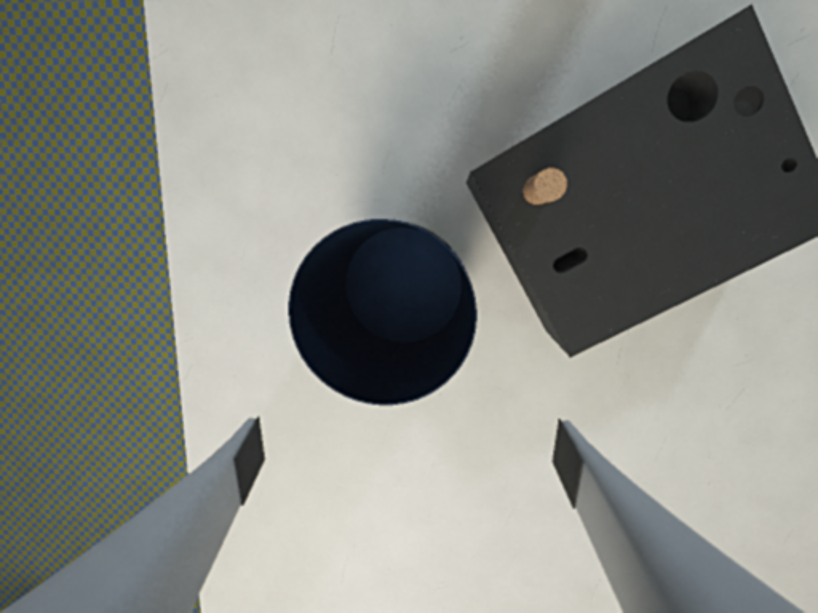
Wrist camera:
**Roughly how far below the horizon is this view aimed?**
78°

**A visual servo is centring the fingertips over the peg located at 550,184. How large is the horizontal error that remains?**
11.4 cm

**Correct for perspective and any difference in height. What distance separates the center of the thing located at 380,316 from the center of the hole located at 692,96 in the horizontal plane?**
22.8 cm

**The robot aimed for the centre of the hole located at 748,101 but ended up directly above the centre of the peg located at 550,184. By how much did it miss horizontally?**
13.4 cm

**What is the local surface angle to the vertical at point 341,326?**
3°

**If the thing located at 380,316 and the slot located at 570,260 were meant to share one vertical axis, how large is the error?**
12.4 cm

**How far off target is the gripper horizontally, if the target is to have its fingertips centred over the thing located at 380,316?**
3.1 cm

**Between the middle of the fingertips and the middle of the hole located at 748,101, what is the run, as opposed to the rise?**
23.9 cm

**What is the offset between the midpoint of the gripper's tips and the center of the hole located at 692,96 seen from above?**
21.6 cm

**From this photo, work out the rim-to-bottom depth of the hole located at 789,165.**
1.0 cm

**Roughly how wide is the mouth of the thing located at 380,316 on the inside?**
11.0 cm

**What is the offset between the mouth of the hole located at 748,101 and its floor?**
0.4 cm

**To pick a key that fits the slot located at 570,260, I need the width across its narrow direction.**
1.1 cm

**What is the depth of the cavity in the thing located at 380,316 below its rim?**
12.4 cm

